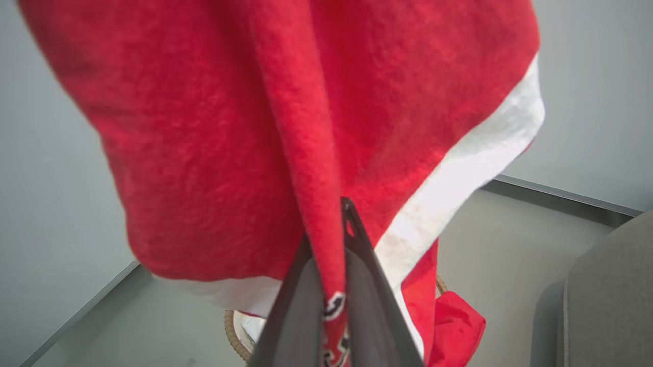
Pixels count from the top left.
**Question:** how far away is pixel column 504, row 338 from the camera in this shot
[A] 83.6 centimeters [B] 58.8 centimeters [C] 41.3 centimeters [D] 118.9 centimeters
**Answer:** [C]

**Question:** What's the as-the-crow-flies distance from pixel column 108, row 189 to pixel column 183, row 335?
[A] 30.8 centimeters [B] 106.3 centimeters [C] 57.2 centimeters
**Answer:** [A]

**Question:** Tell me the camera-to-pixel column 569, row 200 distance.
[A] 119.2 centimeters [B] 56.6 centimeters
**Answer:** [B]

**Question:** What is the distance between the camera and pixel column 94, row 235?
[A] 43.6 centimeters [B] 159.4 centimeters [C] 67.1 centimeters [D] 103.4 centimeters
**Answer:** [A]

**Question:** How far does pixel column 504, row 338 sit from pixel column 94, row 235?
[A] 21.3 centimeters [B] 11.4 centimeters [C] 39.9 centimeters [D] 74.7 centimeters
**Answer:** [D]

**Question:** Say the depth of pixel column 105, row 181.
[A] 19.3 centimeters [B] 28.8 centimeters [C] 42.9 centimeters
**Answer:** [C]

